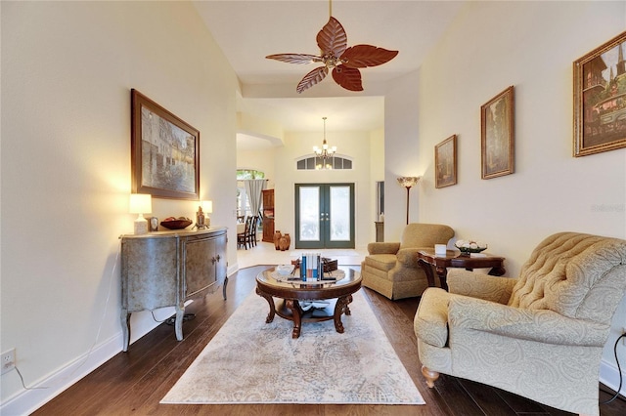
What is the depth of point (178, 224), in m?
2.777
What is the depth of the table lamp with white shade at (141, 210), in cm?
228.1
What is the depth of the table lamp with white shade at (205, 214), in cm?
341.0
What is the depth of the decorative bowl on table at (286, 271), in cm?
291.6
